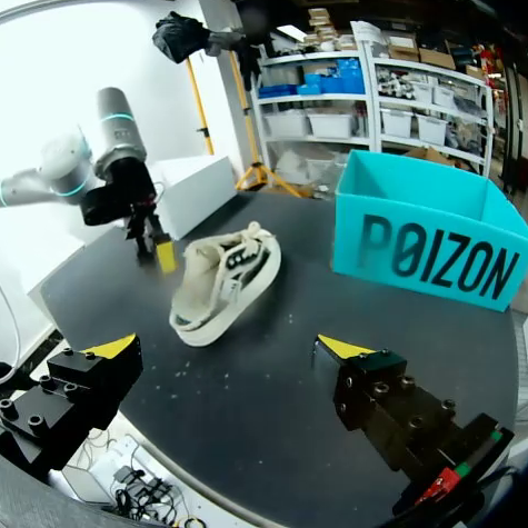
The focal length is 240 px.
Q1. How far apart are the shoebox seen at (427, 245) and the shoe seen at (225, 282) in real space, point to point?
[1] 574 millimeters
[2] 100 millimeters
[3] 179 millimeters
[4] 321 millimeters
A1. 4

